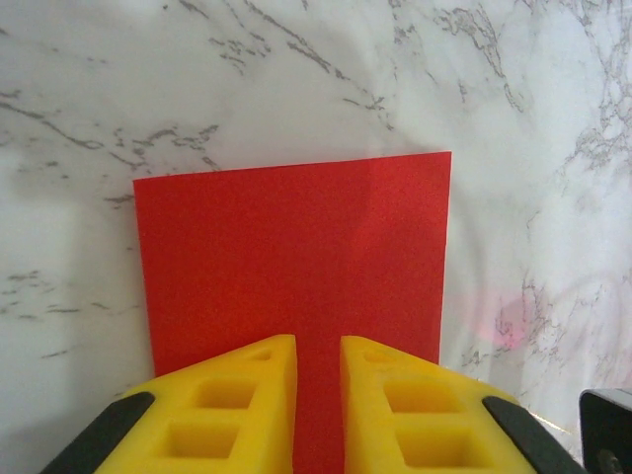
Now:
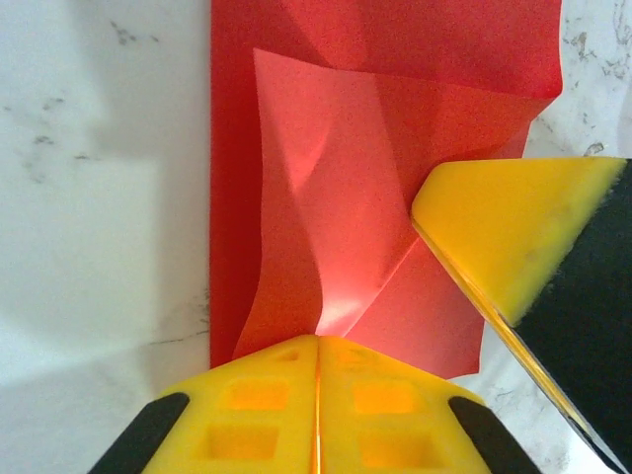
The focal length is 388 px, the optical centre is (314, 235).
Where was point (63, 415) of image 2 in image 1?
out of view
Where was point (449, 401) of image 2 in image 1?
on the gripper
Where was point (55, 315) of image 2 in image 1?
out of view
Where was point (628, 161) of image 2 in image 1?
moved
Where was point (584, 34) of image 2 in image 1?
[476, 351]
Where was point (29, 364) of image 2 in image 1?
out of view
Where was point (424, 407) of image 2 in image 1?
on the gripper
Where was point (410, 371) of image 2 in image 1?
on the gripper
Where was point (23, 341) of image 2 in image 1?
out of view
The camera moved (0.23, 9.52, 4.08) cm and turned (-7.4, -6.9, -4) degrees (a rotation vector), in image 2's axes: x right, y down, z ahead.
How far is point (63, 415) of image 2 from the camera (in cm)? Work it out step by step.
Same point in image 1: out of view, so can't triangulate
Depth by eye ~ 6.8 cm
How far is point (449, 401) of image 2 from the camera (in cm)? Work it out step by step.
Same point in image 1: it moves with the camera, so can't triangulate
Depth by eye ~ 6.1 cm
